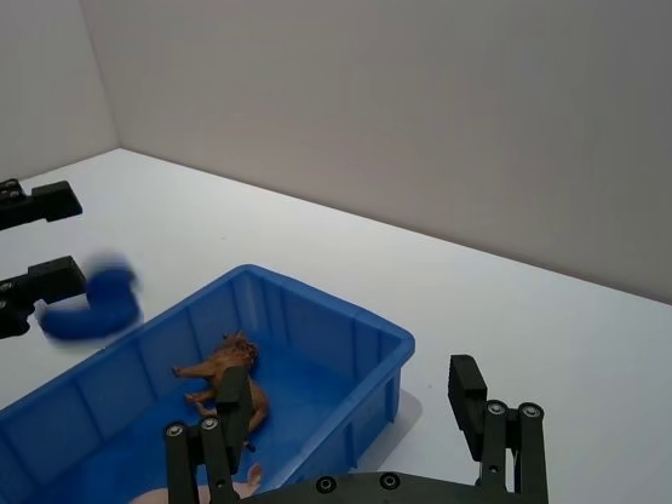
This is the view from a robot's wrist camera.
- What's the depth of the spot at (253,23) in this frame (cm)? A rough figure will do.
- 61 cm
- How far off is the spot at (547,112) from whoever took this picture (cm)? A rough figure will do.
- 45 cm
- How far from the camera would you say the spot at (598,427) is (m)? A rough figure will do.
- 0.34 m
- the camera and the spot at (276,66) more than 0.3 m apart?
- Yes
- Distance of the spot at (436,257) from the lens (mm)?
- 540 mm
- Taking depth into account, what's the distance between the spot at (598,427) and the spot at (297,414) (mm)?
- 222 mm
